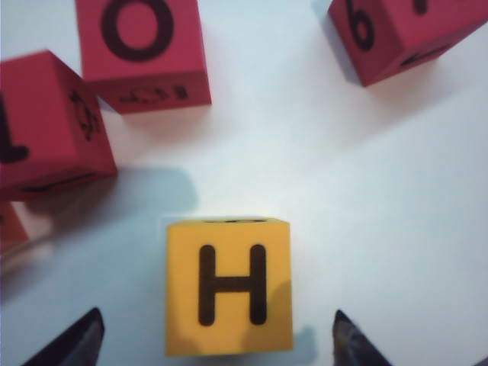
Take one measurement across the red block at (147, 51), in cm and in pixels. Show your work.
True size: about 4.9 cm
Edge pixels: (82, 58), (202, 46)
Apparent size = sqrt((202 - 82)^2 + (58 - 46)^2) = 121 px
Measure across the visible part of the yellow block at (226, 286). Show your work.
True size: about 4.8 cm
Edge pixels: (167, 287), (291, 285)
Apparent size = sqrt((291 - 167)^2 + (287 - 285)^2) = 124 px
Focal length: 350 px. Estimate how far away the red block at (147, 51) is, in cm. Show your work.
Depth = focal length * true size / apparent size = 350 * 4.9 / 121 = 14.2 cm
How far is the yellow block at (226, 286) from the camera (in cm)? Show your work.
Depth = focal length * true size / apparent size = 350 * 4.8 / 124 = 13.5 cm
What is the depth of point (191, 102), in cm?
18.3
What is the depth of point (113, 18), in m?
0.144
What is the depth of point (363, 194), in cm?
19.3
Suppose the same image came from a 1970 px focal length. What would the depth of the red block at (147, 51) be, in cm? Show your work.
Depth = focal length * true size / apparent size = 1970 * 4.9 / 121 = 79.8 cm
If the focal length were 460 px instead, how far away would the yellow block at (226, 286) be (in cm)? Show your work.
Depth = focal length * true size / apparent size = 460 * 4.8 / 124 = 17.8 cm
